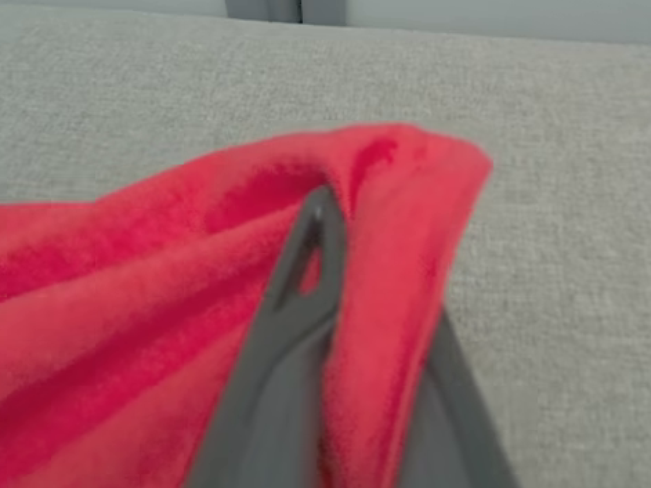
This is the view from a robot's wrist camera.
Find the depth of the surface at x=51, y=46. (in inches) around 10.7 inches
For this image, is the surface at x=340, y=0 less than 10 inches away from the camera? no
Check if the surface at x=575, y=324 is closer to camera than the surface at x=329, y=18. yes
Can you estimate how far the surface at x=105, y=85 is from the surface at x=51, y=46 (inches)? around 1.5 inches
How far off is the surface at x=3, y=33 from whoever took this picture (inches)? around 11.0 inches
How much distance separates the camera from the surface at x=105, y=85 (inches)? around 10.0 inches
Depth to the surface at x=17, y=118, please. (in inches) around 9.6 inches
